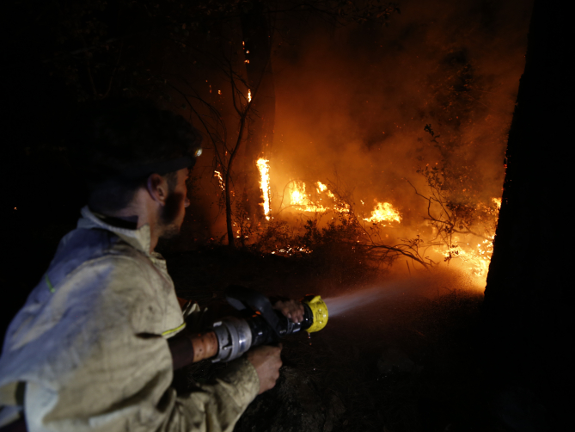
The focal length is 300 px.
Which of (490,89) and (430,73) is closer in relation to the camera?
(490,89)

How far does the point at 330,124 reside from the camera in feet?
43.3

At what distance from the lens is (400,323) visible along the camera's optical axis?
180 inches

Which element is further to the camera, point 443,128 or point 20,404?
point 443,128

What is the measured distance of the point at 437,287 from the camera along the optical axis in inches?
240

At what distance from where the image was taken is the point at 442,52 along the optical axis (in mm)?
10732

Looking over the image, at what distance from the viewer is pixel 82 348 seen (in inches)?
38.5

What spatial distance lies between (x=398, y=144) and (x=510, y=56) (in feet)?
12.6

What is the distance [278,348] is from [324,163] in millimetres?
11494

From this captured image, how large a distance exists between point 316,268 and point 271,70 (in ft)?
22.6

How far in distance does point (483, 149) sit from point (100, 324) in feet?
34.1

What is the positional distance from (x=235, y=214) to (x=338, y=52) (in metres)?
9.07

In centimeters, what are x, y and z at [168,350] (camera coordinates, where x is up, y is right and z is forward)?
(-56, -49, 124)

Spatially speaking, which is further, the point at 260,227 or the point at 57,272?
the point at 260,227

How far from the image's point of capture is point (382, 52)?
12494 mm

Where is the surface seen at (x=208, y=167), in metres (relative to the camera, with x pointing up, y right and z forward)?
(1.96, -3.21, 12.20)

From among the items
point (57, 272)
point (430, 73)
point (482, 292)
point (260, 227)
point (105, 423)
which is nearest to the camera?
point (105, 423)

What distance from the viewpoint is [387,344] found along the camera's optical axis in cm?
399

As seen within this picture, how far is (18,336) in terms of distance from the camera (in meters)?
1.03

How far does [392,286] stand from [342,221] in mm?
1995

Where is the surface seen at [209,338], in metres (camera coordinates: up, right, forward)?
(-0.68, -0.43, 1.67)

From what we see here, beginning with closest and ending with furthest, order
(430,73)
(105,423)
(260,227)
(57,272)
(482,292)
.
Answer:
(105,423), (57,272), (482,292), (260,227), (430,73)

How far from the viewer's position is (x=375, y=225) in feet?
25.9
